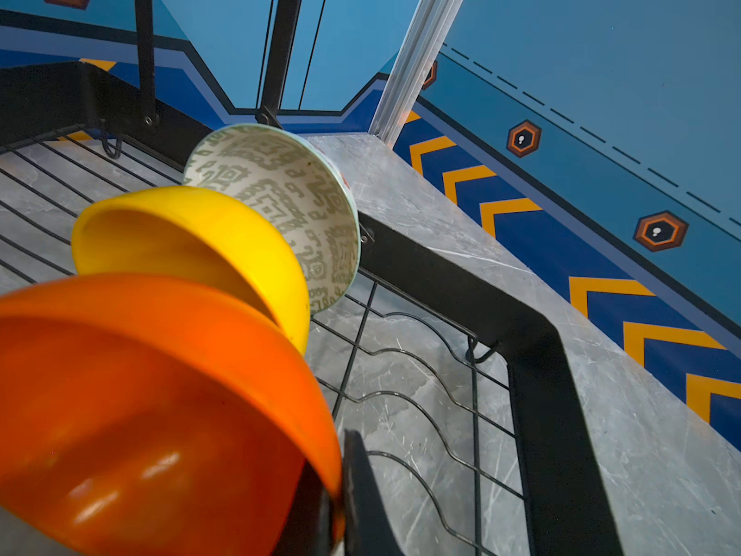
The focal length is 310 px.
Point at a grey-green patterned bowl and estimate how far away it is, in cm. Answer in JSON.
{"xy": [256, 163], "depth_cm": 21.2}
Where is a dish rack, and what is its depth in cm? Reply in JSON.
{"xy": [28, 142], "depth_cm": 23.2}
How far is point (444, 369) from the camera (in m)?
0.26
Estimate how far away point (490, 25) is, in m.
0.45
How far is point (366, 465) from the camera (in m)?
0.08
